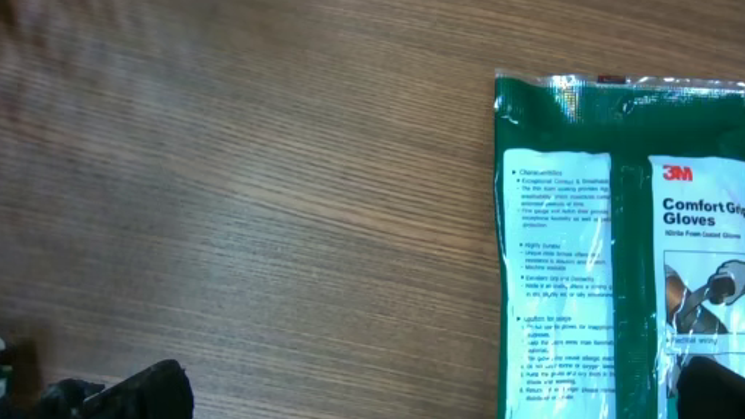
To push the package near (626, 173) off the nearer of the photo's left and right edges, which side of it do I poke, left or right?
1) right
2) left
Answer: 2) left
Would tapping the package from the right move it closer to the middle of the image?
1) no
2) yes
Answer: 2) yes
